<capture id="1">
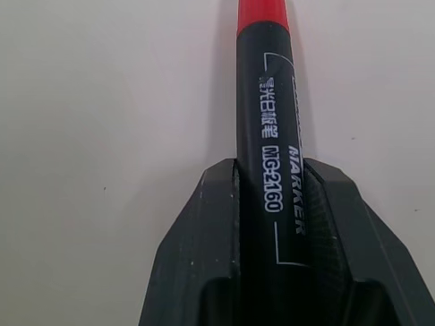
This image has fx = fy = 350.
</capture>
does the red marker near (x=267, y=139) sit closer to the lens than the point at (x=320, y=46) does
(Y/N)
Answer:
Y.
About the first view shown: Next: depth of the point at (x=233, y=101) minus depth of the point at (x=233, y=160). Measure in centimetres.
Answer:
2.2 centimetres.
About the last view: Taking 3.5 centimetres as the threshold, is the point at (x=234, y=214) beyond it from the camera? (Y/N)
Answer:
Y.
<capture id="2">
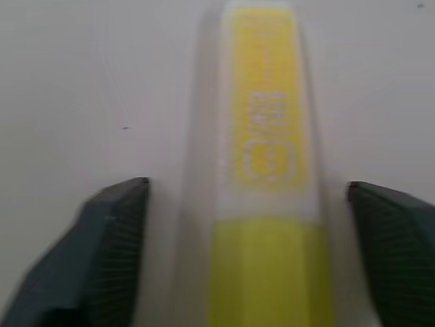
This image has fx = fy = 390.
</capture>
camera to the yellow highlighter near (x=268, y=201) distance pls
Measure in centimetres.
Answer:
8.8 centimetres.
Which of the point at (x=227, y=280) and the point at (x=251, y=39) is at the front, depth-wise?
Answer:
The point at (x=227, y=280).
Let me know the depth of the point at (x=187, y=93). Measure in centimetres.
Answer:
12.0 centimetres.
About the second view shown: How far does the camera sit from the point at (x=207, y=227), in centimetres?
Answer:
10.1 centimetres.
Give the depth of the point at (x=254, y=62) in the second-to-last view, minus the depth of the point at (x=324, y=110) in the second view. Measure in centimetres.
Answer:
-2.1 centimetres.
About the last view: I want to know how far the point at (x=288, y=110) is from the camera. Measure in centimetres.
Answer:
10.1 centimetres.
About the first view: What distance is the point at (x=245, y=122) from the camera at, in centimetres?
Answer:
9.3 centimetres.
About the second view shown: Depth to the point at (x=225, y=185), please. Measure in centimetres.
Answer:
9.0 centimetres.
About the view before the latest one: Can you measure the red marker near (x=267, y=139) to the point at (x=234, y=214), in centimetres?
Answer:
2.7 centimetres.
